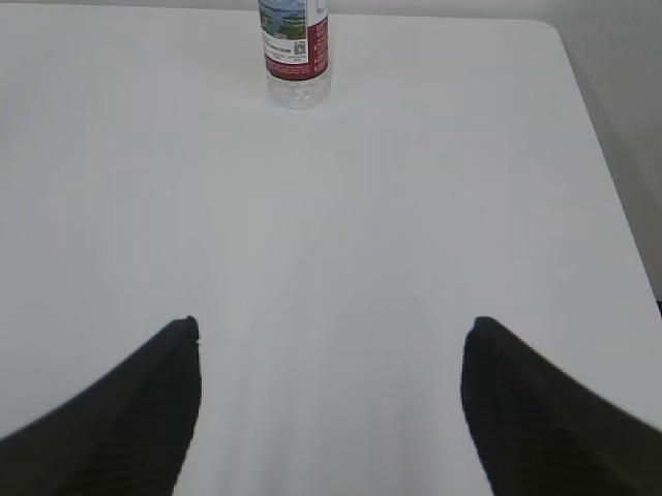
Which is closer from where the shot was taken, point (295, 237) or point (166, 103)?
point (295, 237)

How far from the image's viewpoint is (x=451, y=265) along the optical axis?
0.391m

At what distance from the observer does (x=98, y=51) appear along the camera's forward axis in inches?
22.51

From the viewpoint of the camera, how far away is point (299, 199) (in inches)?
17.09

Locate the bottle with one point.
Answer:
[296,52]

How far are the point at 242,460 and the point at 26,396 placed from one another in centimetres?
14.7

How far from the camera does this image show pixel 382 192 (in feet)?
1.443

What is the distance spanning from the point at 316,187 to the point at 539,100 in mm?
255

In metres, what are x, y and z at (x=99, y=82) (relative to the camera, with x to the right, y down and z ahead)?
(-0.245, -0.154, 0.537)

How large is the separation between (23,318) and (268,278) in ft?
0.566

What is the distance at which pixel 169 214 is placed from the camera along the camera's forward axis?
0.424 meters

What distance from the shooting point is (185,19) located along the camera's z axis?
61.5 centimetres

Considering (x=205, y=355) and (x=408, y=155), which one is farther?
(x=408, y=155)

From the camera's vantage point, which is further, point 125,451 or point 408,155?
point 408,155

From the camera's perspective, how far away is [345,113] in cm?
51.0

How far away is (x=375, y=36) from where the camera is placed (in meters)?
0.595

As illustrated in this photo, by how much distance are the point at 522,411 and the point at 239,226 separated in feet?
1.136

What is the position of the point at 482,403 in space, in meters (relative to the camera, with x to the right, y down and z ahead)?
(0.031, 0.037, 0.107)
